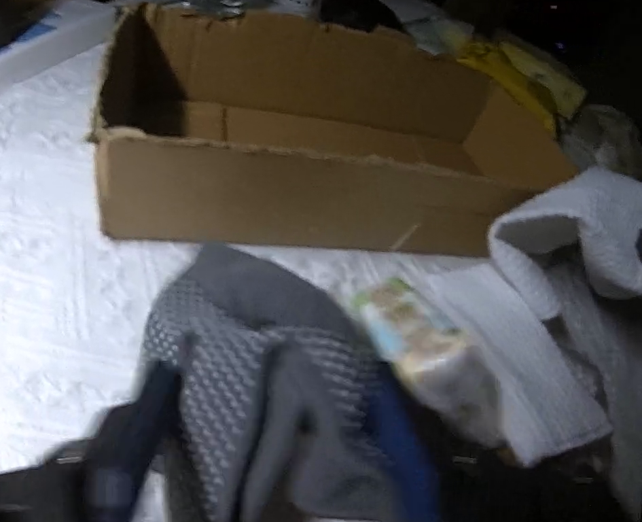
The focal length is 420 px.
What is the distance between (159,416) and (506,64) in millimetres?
437

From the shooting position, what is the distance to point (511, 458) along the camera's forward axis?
0.380 ft

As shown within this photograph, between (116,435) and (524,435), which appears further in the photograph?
(524,435)

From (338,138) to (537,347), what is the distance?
179 millimetres

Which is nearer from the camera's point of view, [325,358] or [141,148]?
[325,358]

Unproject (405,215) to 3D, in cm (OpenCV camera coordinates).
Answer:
(4.0, -2.1, 19.1)

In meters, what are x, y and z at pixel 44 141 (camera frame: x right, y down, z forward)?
(-0.154, -0.069, 0.190)

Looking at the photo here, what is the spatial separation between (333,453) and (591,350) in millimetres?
237

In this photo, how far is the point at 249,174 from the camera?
0.145 m

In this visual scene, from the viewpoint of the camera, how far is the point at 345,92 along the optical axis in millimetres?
263

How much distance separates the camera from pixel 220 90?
0.238 m

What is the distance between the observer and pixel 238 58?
22.5 cm

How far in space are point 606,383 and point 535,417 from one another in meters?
0.163

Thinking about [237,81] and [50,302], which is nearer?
[50,302]

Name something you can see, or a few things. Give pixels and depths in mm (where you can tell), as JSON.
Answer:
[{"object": "box", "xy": [292, 187], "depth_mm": 157}, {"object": "cartoon-printed tissue pack", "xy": [421, 344], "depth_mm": 116}, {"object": "towel", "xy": [584, 235]}, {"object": "grey dotted sock", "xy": [251, 372], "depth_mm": 98}]

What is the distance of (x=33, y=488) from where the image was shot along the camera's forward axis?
0.055 meters

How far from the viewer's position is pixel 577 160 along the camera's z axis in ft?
1.396

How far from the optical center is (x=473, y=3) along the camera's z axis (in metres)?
0.728
